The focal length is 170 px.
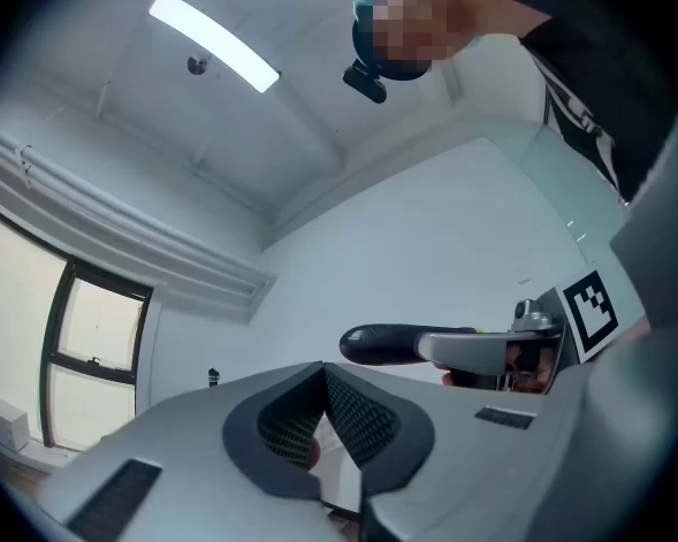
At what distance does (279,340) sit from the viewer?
55.43 inches

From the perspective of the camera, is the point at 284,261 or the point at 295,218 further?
the point at 295,218

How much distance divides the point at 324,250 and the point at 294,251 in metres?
0.41

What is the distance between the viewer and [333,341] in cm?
111.0

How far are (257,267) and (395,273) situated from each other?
1.24m

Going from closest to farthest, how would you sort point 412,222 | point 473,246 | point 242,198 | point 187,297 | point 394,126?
1. point 473,246
2. point 412,222
3. point 187,297
4. point 394,126
5. point 242,198

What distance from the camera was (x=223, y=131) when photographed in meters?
1.36

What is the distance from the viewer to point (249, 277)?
1682 millimetres

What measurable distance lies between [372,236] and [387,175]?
0.77 m

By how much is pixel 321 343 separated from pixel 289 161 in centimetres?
205.8

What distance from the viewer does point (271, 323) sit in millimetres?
1537

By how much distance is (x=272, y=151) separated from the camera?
1.72 metres

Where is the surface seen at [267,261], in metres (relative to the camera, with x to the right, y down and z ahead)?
(-0.841, -0.110, 1.947)

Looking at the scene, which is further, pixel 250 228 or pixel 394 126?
pixel 250 228

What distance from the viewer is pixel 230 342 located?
154.8 centimetres

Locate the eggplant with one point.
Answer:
[376,344]

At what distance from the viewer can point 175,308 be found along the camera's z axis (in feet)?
3.93

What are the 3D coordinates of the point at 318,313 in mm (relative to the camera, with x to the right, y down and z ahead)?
(-152, 318, 1260)
